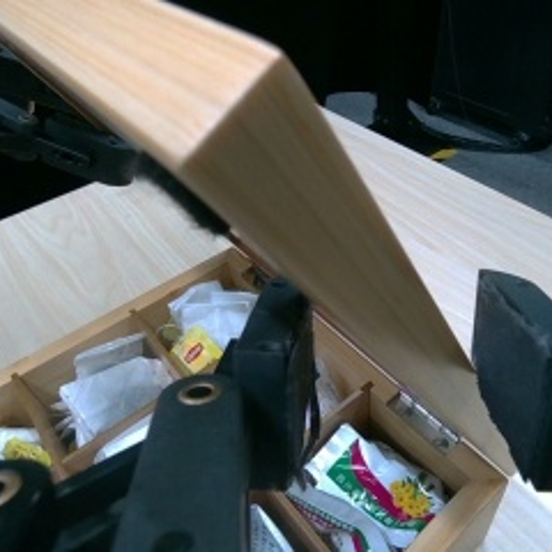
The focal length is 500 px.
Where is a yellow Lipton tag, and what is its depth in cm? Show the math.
Location: (198, 350)
Endpoints: (181, 368), (210, 338)
Size in pixels = √((210 − 181)² + (368 − 338)²) = 42 px
Actual size ≈ 2.4 cm
Distance = focal length × actual size / size in pixels = 500 × 2.4 / 42 = 28.6 cm
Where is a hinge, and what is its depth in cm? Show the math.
Location: (401, 405)
Endpoints: (395, 398), (451, 445)
Size in pixels = √((451 − 395)² + (445 − 398)²) = 73 px
Actual size ≈ 3.6 cm
Distance = focal length × actual size / size in pixels = 500 × 3.6 / 73 = 24.7 cm
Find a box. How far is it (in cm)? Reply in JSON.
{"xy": [8, 401], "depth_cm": 27.6}
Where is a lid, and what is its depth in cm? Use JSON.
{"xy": [192, 86], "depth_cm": 4.3}
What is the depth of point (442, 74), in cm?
173.6
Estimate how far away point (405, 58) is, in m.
1.668
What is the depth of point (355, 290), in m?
0.066
